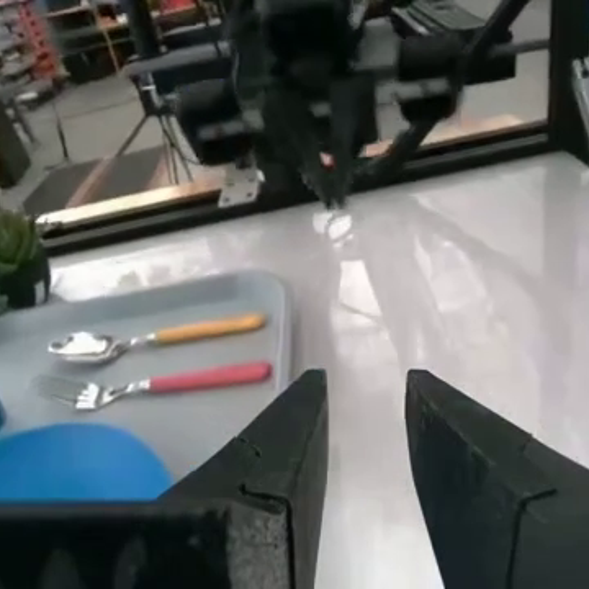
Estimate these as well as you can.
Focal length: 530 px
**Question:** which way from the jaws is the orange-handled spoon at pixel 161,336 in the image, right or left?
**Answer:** left

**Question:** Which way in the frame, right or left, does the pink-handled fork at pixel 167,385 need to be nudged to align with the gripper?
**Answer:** right

